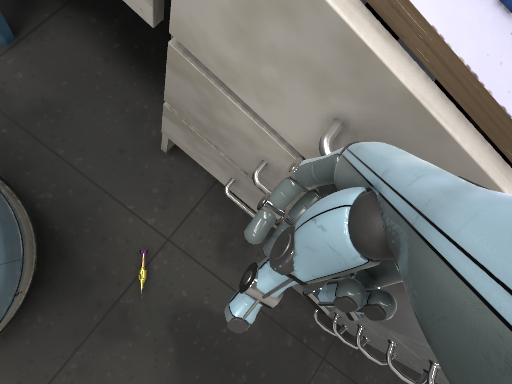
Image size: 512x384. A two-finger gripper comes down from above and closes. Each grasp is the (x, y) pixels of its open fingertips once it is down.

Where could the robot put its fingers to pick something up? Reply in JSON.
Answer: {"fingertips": [[133, 273], [150, 273]]}

